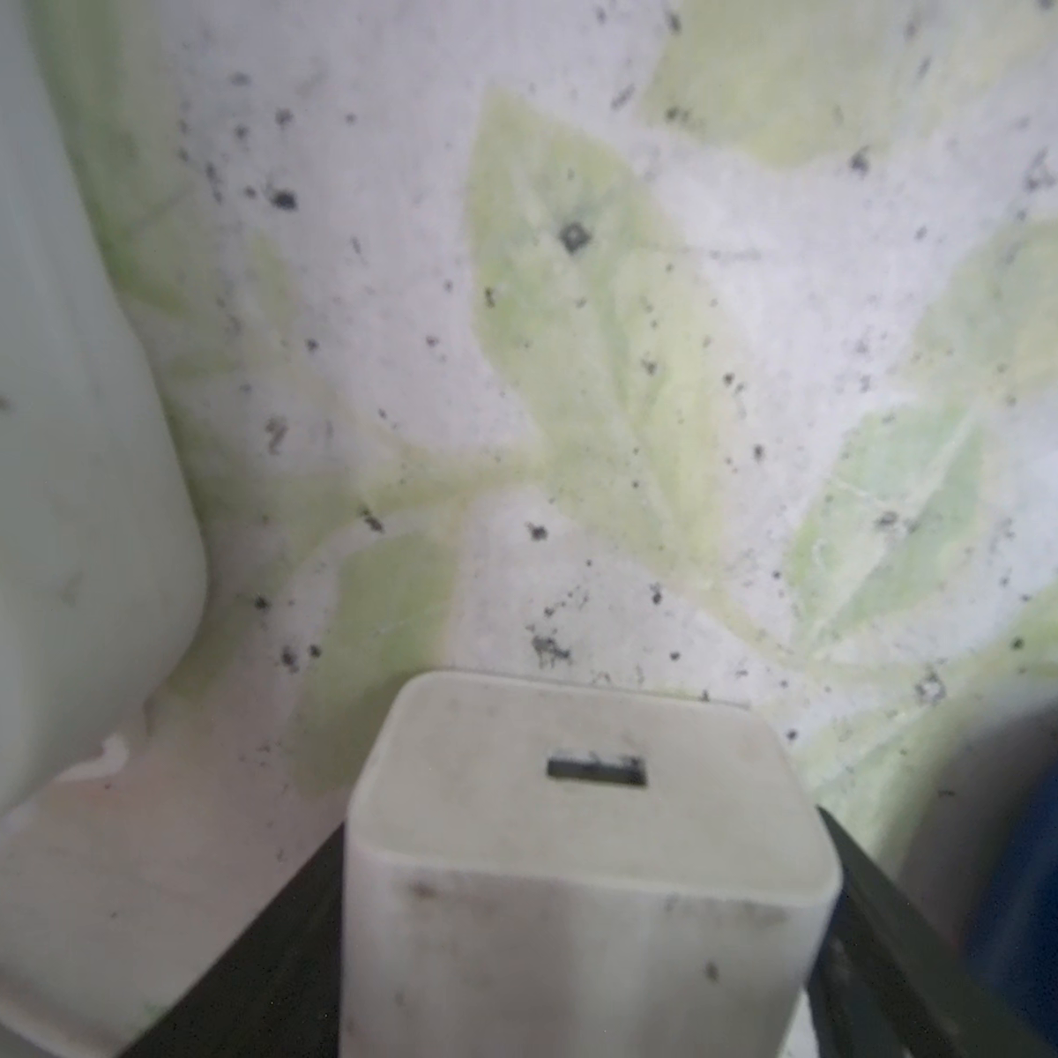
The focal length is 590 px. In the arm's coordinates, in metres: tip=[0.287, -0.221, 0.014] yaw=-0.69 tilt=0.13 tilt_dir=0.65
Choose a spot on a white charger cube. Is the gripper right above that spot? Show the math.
White charger cube: at (592, 887)
Going straight down, the gripper lands at: (595, 820)
Offset right in the image ≈ -0.002 m
Offset up in the image ≈ 0.024 m, ignoring height (the point only appears below the landing spot because of the viewpoint)
Image right, in the arm's axes = (cos(yaw), sin(yaw)) = (cos(-0.69), sin(-0.69)) = (0.771, -0.637)
Image up, in the arm's axes = (-sin(yaw), cos(yaw)) = (0.637, 0.771)
Move = offset right × image right + offset up × image up = -0.002 × (0.771, -0.637) + 0.024 × (0.637, 0.771) = (0.014, 0.020) m
Target = tip + move = (0.287, -0.221) + (0.014, 0.020) = (0.301, -0.201) m
Distance to move = √(0.014² + 0.020²) = 0.024 m
Lined up (within 0.02 m)? 0.024 ≥ 0.02, so no
